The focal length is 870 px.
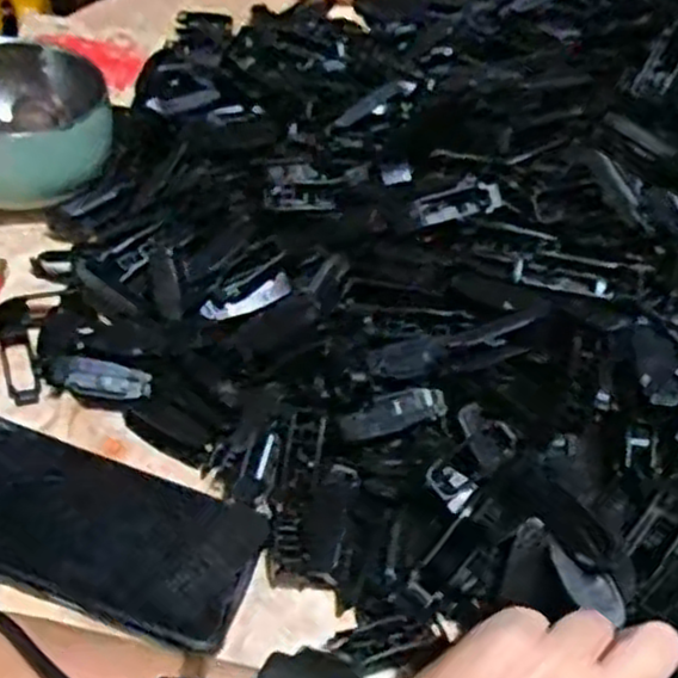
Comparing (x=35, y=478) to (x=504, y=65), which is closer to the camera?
(x=35, y=478)

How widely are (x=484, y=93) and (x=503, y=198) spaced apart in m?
0.084

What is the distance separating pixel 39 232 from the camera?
534 millimetres

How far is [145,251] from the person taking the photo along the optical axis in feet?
1.582

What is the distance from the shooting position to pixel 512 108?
49.2 cm

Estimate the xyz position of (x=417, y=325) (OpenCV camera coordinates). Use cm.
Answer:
(3.7, -0.6, 42.2)

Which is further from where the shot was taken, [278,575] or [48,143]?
[48,143]

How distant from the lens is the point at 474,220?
441mm

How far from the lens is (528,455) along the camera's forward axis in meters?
0.389

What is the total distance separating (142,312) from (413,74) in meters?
0.206

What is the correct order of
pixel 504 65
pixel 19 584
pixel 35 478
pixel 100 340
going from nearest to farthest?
1. pixel 19 584
2. pixel 35 478
3. pixel 100 340
4. pixel 504 65

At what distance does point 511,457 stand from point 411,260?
11.3 cm

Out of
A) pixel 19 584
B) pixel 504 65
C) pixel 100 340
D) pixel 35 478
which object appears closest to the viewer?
pixel 19 584

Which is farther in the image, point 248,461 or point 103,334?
point 103,334

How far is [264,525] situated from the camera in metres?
0.396

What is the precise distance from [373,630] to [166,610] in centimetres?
8.8

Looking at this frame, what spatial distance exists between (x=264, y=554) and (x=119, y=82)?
1.339 ft

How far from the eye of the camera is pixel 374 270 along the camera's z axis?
0.446m

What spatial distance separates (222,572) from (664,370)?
8.24 inches

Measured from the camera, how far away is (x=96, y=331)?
45.5cm

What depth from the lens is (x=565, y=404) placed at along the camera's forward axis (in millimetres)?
396

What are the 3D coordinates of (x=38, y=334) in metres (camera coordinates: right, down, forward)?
(-0.163, -0.003, 0.461)

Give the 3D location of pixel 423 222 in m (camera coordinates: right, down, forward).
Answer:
(0.041, -0.057, 0.448)
